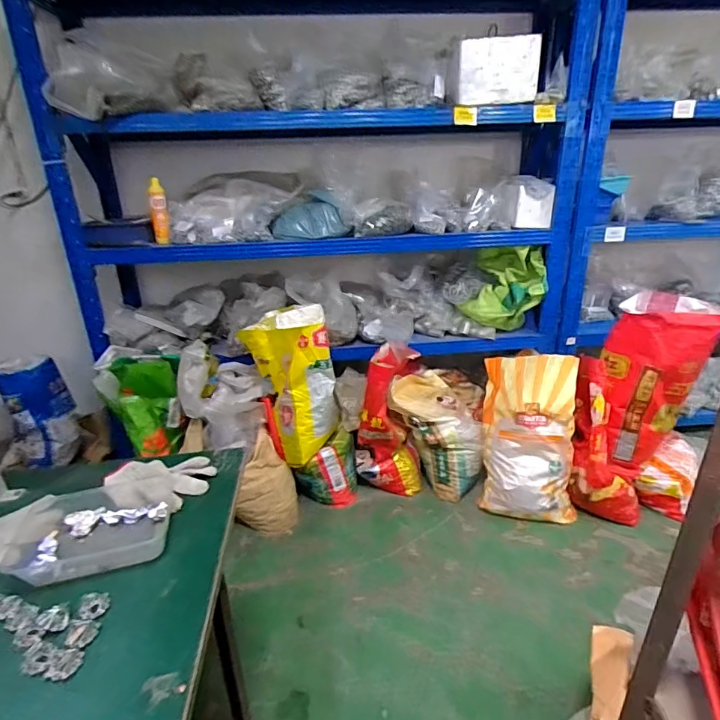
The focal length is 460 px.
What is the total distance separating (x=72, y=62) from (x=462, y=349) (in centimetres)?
169.7

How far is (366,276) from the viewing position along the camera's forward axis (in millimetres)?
1889

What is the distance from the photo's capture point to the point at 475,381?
222.5cm

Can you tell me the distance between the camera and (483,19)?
5.680 ft

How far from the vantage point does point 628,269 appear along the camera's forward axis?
7.157 feet

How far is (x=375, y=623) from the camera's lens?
4.434 feet

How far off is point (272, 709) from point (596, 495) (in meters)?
1.293

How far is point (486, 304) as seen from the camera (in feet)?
6.589

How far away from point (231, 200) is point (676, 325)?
1710 millimetres

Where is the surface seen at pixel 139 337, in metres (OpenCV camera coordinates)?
(-0.889, -0.092, 1.839)

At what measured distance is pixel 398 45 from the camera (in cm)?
158.3

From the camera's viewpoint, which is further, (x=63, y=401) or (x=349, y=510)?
(x=63, y=401)

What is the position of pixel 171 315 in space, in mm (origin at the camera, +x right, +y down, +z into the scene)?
(-741, -175, 1795)

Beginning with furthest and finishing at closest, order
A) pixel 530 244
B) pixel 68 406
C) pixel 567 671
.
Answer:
pixel 68 406 > pixel 530 244 > pixel 567 671

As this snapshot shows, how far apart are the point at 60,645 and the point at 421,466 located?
4.986 feet

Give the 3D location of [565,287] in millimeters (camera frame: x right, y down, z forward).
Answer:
(868, -305, 1926)

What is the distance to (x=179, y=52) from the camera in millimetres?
1438

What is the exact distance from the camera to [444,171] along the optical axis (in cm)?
201.1

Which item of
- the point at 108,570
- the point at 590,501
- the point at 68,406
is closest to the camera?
the point at 108,570

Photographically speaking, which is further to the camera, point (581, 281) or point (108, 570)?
point (581, 281)

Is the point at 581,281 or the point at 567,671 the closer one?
the point at 567,671

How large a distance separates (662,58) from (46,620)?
2412 millimetres

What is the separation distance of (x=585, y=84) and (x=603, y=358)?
99.5 centimetres
